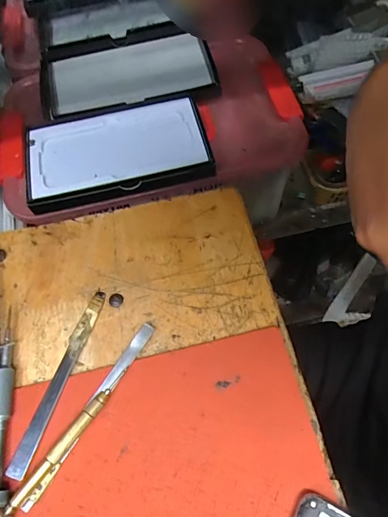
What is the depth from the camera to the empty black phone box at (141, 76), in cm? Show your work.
Opposite edges: (40, 87), (213, 64)
Real size parallel to the image plane ≈ 19.2 cm
Apparent size = sqrt((213 - 40)^2 + (87 - 64)^2) = 175 px
Focal length ≈ 390 px
Depth = focal length * real size / apparent size = 390 * 19.2 / 175 = 42.8 cm
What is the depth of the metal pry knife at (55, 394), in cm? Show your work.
Opposite edges: (102, 292), (12, 479)
Real size parallel to the image plane ≈ 14.2 cm
Apparent size = sqrt((102 - 12)^2 + (479 - 292)^2) = 208 px
Depth = focal length * real size / apparent size = 390 * 14.2 / 208 = 26.6 cm
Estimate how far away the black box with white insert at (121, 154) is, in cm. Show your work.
Opposite edges: (25, 174), (205, 134)
Real size parallel to the image plane ≈ 17.9 cm
Apparent size = sqrt((205 - 25)^2 + (174 - 134)^2) = 184 px
Depth = focal length * real size / apparent size = 390 * 17.9 / 184 = 37.9 cm
